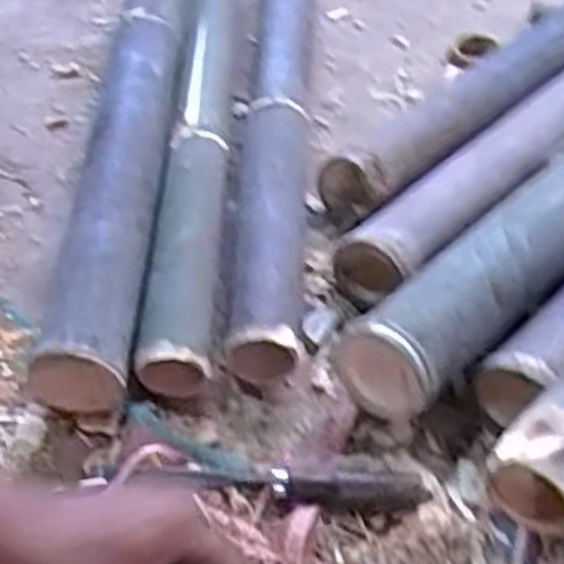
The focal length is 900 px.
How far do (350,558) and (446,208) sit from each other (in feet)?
1.080

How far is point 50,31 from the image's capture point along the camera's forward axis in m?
1.038

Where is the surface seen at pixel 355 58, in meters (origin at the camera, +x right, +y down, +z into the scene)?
(0.083, -0.262, 1.088)

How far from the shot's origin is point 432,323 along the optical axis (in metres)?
0.691

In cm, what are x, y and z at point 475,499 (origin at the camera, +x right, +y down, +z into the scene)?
(14.2, 16.3, 69.9)

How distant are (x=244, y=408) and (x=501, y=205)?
0.954ft

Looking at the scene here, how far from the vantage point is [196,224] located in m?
0.771

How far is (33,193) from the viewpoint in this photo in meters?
0.853

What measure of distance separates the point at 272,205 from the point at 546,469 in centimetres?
32.7

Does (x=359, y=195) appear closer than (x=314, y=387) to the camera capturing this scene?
No

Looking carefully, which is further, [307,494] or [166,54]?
[166,54]

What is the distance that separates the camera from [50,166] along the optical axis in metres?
0.878

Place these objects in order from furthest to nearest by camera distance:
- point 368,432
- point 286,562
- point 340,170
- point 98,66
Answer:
point 98,66, point 340,170, point 368,432, point 286,562

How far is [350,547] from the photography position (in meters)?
0.653

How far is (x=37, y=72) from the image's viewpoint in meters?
0.982

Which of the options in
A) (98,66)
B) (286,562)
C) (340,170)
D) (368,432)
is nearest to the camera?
(286,562)

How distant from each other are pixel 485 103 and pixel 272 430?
1.418ft

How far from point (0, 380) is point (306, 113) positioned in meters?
0.419

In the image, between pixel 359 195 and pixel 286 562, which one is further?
pixel 359 195

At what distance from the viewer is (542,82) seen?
39.01 inches

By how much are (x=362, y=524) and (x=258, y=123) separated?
416 mm

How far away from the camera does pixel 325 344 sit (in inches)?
30.63

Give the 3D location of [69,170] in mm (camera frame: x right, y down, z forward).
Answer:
(-210, -111, 870)
